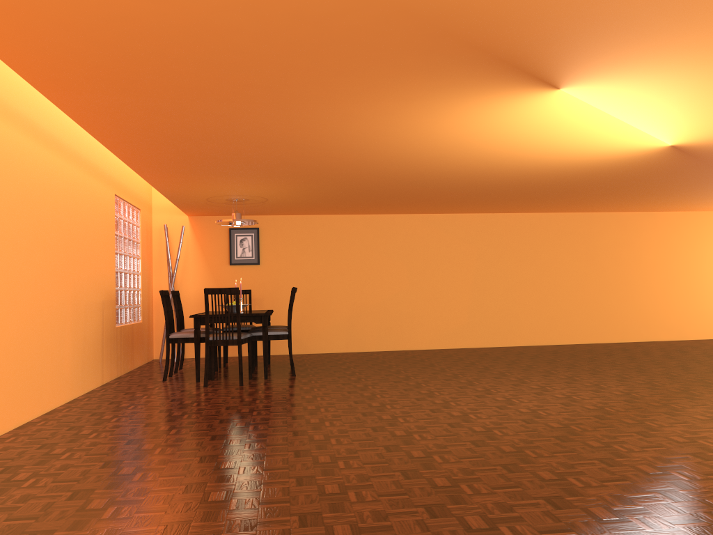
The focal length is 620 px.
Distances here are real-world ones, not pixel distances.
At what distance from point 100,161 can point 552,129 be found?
375 centimetres

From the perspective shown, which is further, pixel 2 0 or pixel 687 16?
pixel 687 16

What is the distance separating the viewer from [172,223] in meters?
7.47

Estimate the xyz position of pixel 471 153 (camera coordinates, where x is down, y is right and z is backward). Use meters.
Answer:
(-0.82, 0.83, -4.46)

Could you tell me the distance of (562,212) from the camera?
317 inches

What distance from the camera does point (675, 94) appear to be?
3.20 meters

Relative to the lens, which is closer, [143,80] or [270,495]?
[270,495]

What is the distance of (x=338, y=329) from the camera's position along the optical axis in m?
7.65

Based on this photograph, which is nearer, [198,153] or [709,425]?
[709,425]

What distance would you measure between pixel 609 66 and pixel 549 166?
2.29 meters

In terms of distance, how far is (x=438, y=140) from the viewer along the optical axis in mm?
4041

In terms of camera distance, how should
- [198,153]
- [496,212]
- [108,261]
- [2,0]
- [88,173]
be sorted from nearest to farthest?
[2,0] → [198,153] → [88,173] → [108,261] → [496,212]

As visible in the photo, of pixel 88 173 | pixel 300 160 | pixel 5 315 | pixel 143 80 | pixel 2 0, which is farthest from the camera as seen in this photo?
pixel 88 173

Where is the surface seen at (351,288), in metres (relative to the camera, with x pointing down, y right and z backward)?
(0.26, -0.06, -7.69)

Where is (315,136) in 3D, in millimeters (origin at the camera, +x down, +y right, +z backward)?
(-819, -260, -3875)

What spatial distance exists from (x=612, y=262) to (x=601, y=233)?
1.35 feet

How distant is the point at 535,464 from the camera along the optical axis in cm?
255

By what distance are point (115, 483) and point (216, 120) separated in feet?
6.47

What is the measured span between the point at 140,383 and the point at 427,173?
303cm

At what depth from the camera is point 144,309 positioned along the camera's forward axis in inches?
273

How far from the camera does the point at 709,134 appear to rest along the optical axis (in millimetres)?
4072

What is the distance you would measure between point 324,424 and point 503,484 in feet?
4.44

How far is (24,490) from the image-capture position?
2385 mm
